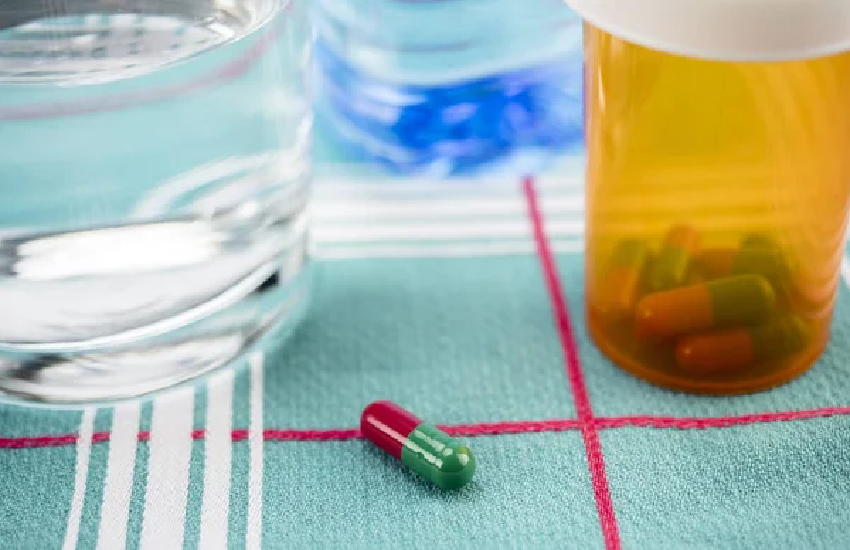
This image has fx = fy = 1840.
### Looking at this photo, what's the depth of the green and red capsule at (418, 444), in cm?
24.2 cm

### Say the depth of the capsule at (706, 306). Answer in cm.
25.5 cm

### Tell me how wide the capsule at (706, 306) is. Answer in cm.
0.6 cm

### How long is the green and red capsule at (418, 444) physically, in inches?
0.7 in

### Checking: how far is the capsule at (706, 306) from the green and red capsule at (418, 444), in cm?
4.6 cm

